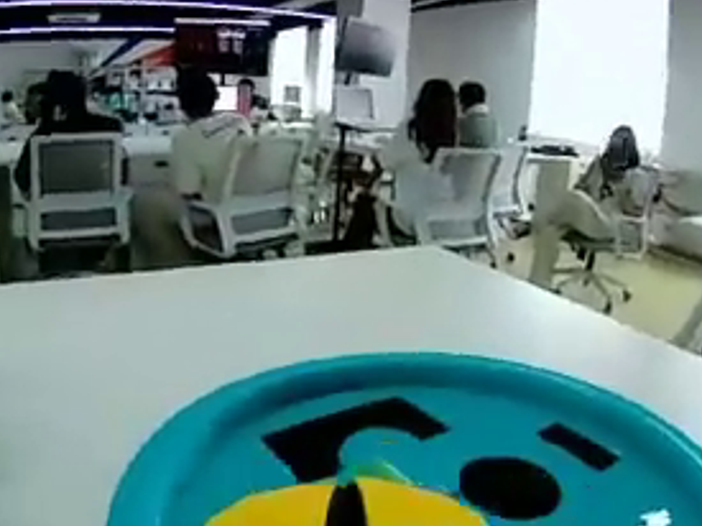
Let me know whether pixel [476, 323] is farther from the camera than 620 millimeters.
yep
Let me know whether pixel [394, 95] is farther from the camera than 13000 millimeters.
nope
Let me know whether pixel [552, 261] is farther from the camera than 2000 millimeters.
yep
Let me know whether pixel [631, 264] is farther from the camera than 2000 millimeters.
yep
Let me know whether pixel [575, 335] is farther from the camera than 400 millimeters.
yep
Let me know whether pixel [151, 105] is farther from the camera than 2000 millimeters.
yep
